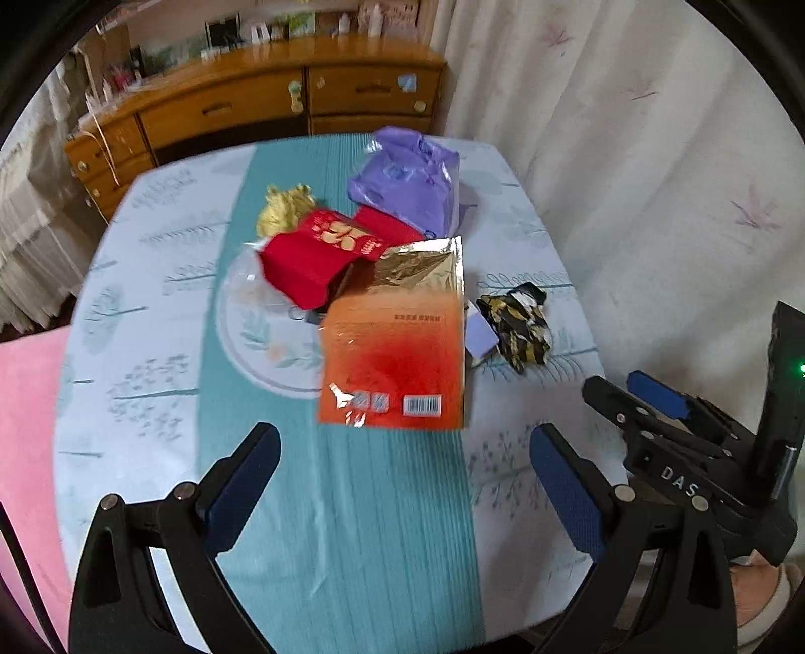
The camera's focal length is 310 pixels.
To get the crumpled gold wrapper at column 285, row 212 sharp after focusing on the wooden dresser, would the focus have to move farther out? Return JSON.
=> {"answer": "no"}
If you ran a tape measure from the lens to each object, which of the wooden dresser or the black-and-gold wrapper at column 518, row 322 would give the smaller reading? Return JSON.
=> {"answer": "the black-and-gold wrapper"}
